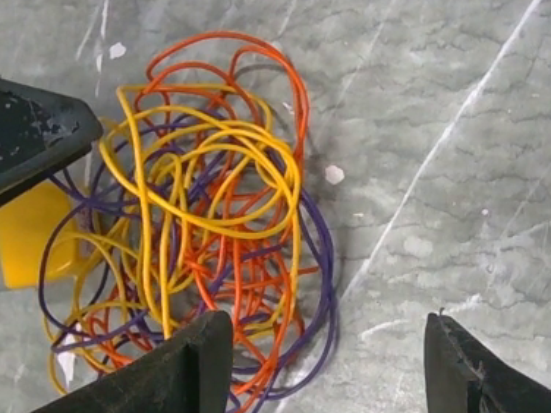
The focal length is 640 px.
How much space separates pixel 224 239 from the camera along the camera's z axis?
22.8 centimetres

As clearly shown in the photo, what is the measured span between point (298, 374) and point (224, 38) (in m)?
0.130

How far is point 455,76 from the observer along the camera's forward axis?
20.5 cm

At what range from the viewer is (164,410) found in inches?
3.80

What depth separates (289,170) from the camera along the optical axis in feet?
0.714

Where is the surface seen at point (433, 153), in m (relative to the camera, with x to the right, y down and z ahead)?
(0.053, -0.018, 0.209)

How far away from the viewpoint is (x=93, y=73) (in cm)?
28.5

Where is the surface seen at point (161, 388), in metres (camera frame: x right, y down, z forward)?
(-0.017, 0.028, 0.097)

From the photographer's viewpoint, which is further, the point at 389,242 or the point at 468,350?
the point at 389,242

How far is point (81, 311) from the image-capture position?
27.3cm

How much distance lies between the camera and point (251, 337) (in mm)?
235

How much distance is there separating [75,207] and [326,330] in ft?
0.384

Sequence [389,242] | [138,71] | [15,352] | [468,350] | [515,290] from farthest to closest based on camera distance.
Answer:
[15,352], [138,71], [389,242], [515,290], [468,350]

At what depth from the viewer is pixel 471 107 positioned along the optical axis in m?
0.202

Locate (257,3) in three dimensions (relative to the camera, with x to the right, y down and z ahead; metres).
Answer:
(-0.006, -0.074, 0.242)

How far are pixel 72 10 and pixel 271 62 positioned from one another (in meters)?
0.103

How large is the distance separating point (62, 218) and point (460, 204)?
0.538 ft

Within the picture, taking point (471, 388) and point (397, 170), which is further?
point (397, 170)

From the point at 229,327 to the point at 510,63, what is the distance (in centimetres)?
12.2

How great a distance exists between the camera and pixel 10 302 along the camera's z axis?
32.0 cm

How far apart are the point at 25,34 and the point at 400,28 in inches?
7.04

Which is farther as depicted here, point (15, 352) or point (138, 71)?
point (15, 352)

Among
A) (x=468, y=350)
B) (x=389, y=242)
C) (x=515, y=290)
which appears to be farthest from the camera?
(x=389, y=242)
